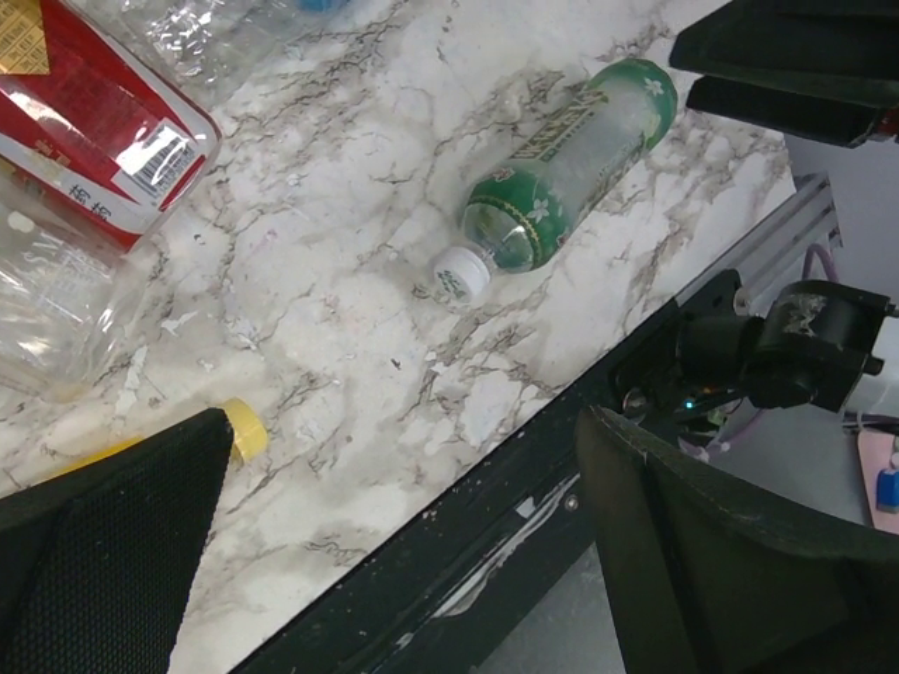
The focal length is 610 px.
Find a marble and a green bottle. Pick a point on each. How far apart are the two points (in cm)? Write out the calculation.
Marble: at (295, 322), depth: about 33.5 cm
Green bottle: at (535, 197), depth: about 34.8 cm
Difference across the image: about 15.2 cm
Depth difference = 34.8 - 33.5 = 1.3 cm
Distance = sqrt(difference across the image^2 + depth difference^2) = sqrt(15.2^2 + 1.3^2) = 15.3 cm
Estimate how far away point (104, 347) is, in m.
0.23
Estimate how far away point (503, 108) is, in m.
0.41
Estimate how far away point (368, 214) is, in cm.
35.7
